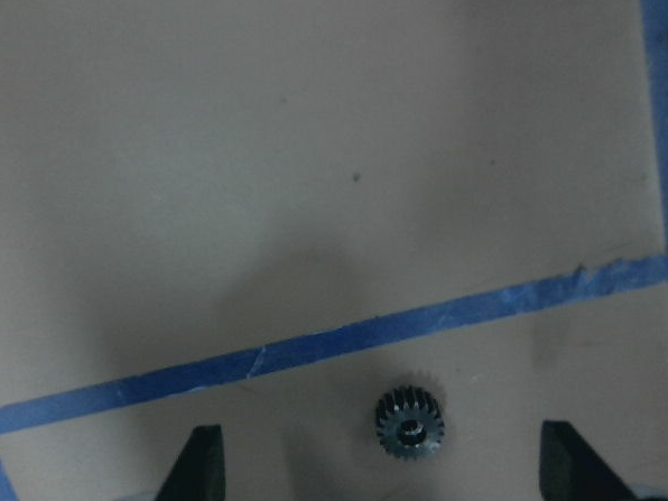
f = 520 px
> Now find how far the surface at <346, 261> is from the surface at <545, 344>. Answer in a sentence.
The surface at <545, 344> and the surface at <346, 261> are 7.1 cm apart.
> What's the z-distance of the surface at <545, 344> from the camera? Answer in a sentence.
From the lens, the surface at <545, 344> is about 17.1 cm away.
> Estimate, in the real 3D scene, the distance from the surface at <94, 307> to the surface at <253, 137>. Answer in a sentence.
The Euclidean distance from the surface at <94, 307> to the surface at <253, 137> measures 7.6 cm.
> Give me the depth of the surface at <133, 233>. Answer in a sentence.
The distance from the camera to the surface at <133, 233> is 16.3 cm.
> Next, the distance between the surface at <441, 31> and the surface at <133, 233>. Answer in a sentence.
The surface at <441, 31> and the surface at <133, 233> are 11.0 cm apart.
